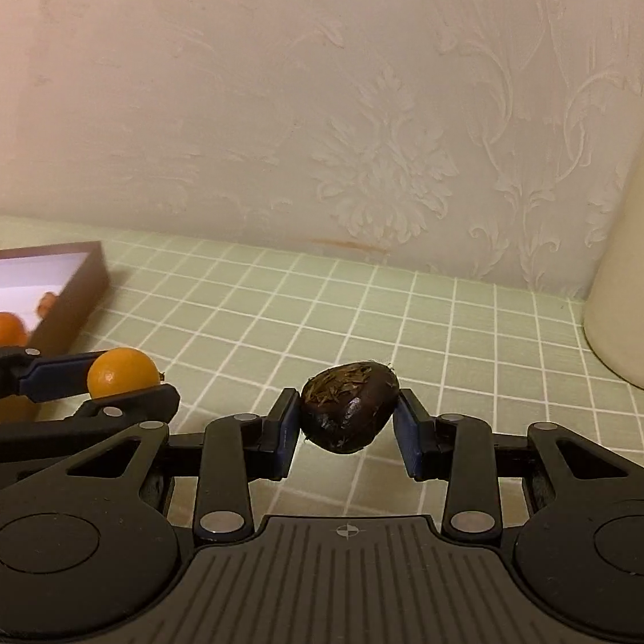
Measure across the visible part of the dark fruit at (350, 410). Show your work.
True size ≈ 2.9 cm
Endpoints: (350, 363), (350, 454)
Size in pixels = 454 − 363 = 91 px
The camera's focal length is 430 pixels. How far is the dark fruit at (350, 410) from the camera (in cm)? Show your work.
Distance = focal length × true size ÷ size in pixels = 430 × 2.9 ÷ 91 = 13.7 cm
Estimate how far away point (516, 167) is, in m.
0.349
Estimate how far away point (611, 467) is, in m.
0.069
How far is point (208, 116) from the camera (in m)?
0.400
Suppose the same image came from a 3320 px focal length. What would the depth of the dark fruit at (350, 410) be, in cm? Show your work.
Distance = focal length × true size ÷ size in pixels = 3320 × 2.9 ÷ 91 = 105.8 cm
